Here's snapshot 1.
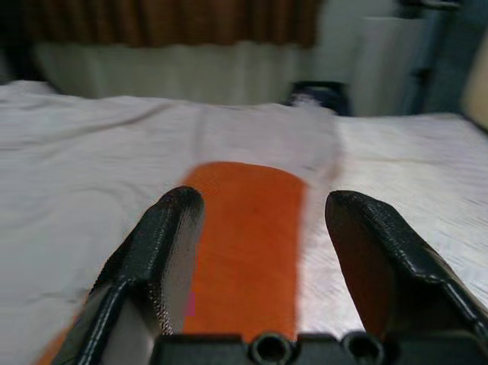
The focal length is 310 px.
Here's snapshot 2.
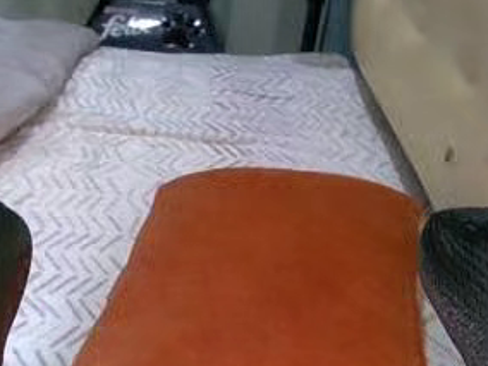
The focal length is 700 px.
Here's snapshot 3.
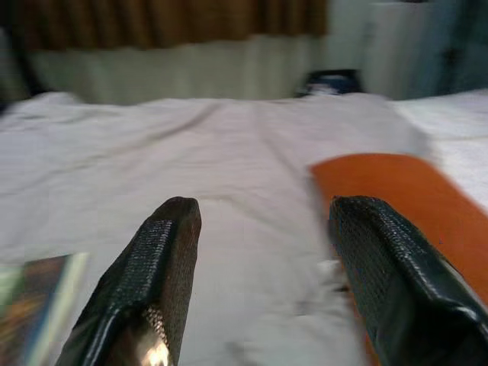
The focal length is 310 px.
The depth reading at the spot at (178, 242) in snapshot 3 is 7 cm.
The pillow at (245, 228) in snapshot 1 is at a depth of 39 cm.
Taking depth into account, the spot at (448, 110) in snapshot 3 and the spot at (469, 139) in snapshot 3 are 18 cm apart.
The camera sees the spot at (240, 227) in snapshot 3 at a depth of 56 cm.
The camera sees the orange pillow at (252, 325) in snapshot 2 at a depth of 43 cm.
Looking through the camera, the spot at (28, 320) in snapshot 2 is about 56 cm away.
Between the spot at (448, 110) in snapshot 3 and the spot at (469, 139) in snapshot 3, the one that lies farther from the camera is the spot at (448, 110) in snapshot 3.
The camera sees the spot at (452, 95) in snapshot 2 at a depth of 68 cm.
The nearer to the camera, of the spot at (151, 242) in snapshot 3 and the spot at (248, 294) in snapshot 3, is the spot at (151, 242) in snapshot 3.
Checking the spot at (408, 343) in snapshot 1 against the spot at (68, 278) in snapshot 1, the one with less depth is the spot at (408, 343) in snapshot 1.
